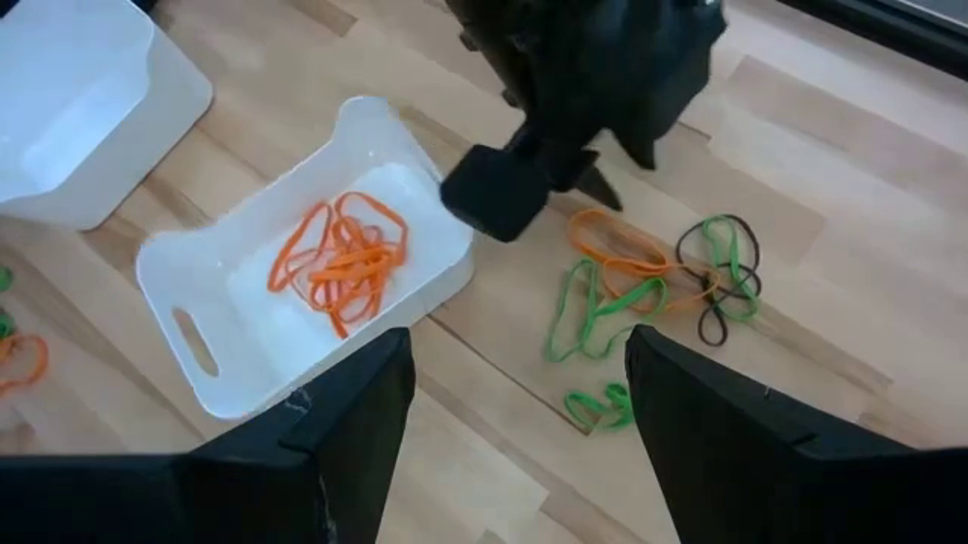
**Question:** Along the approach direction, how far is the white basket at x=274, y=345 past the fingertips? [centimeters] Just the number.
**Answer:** 24.0

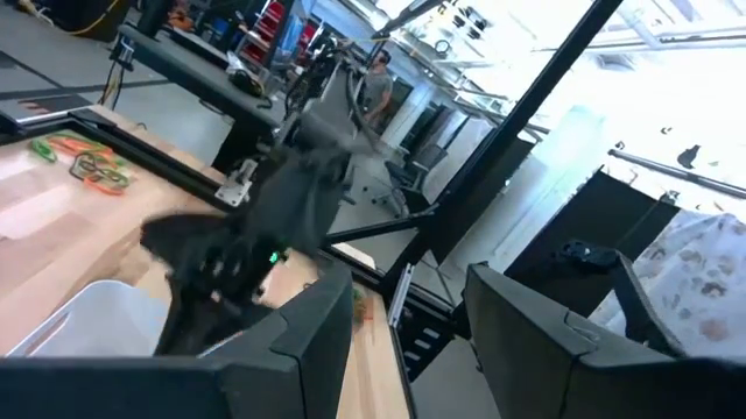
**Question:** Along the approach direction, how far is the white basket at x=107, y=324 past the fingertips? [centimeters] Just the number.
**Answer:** 22.4

